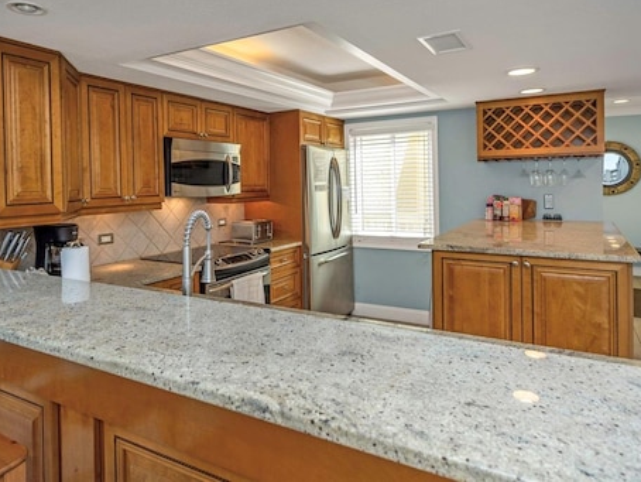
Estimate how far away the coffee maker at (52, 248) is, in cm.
268.9
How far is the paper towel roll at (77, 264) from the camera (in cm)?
239.1
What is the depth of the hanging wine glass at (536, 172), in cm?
407.8
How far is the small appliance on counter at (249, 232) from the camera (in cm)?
408.6
